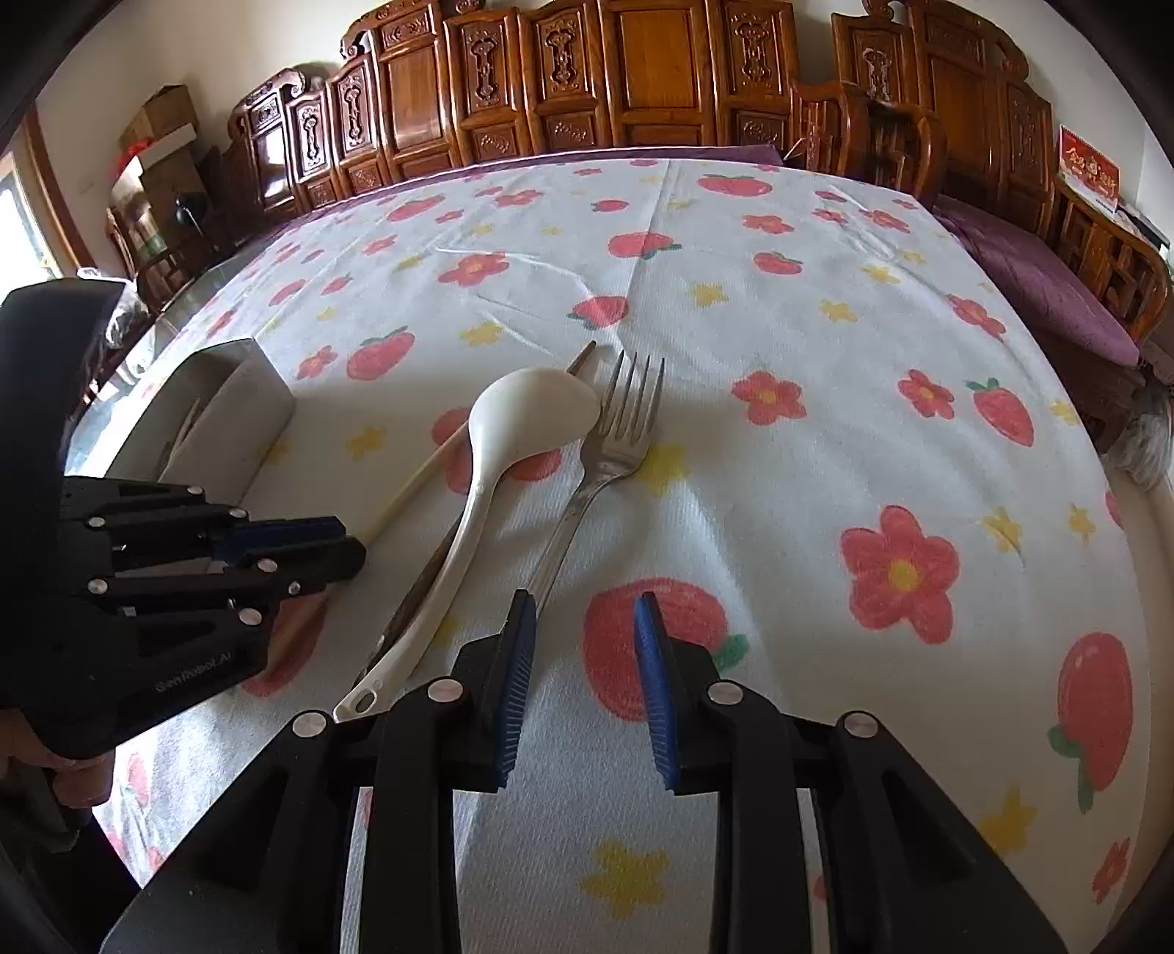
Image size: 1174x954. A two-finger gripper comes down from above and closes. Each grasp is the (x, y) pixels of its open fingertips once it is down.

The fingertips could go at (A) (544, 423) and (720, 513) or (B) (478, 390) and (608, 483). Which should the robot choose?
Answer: B

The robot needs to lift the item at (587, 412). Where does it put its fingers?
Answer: [[441, 440], [641, 440]]

